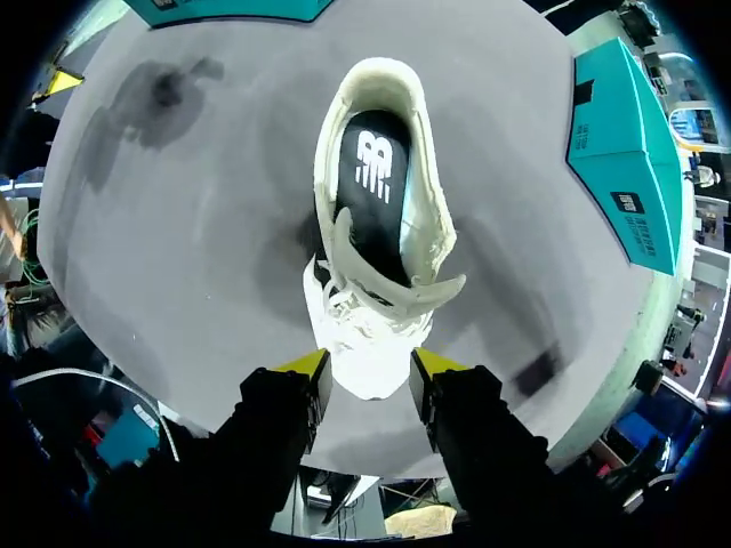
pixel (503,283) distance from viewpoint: 0.263 meters
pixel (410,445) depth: 0.303 meters
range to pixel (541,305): 0.279 meters
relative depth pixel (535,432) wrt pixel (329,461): 0.063 meters
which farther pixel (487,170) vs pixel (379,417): pixel (379,417)
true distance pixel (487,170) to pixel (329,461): 0.478 meters
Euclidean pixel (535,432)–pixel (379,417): 0.419 meters
